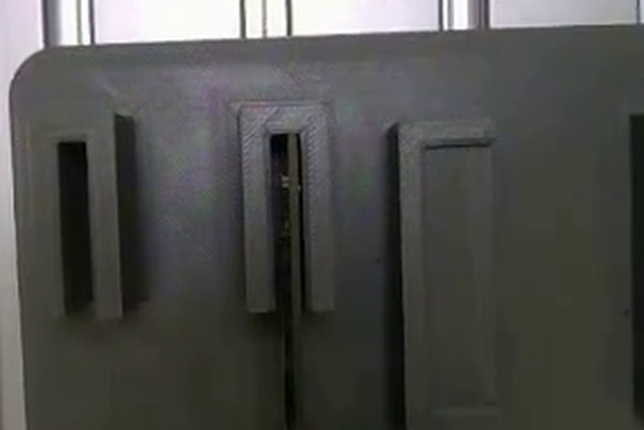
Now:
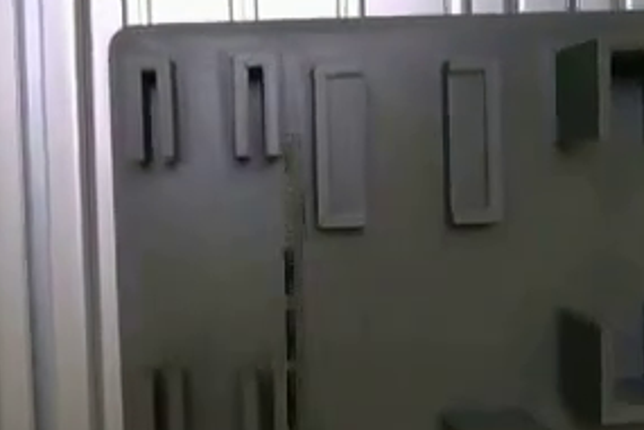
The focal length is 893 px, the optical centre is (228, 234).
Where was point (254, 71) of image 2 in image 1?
[280, 140]
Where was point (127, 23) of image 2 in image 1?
[49, 29]
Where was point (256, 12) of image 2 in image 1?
[288, 13]
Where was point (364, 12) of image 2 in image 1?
[490, 17]
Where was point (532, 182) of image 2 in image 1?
out of view
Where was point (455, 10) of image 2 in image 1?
out of view
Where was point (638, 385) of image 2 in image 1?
out of view
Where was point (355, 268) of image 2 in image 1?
out of view
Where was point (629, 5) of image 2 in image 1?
out of view
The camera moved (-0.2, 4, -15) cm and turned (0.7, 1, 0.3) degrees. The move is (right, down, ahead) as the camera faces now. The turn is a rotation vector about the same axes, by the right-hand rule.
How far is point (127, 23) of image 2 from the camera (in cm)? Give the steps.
Same point in image 1: (49, 29)
Lens distortion: small
Without the rotation = (49, 29) rotated by (-0.7, -1, -0.3) degrees = (32, 41)
Disparity in x = 32 − 127 = -95 px
Pixels from centre = 32 − 228 = -196 px
Depth = (focal length × move right − pixels from centre × move ahead) ÷ disparity = (893 × (-0.2) − (-196) × (-15)) ÷ (-95) = (-178.6 − 2940) ÷ (-95) = -3118.6 ÷ (-95) = 32.8 cm
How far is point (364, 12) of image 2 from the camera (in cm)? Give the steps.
Same point in image 1: (490, 17)
Lens distortion: small
Without the rotation = (490, 17) rotated by (-0.7, -1, -0.3) degrees = (471, 28)
Disparity in x = 471 − 364 = 107 px
Pixels from centre = 471 − 228 = 243 px
Depth = (focal length × move right − pixels from centre × move ahead) ÷ disparity = (893 × (-0.2) − 243 × (-15)) ÷ 107 = (-178.6 − (-3645)) ÷ 107 = 3466.4 ÷ 107 = 32.4 cm
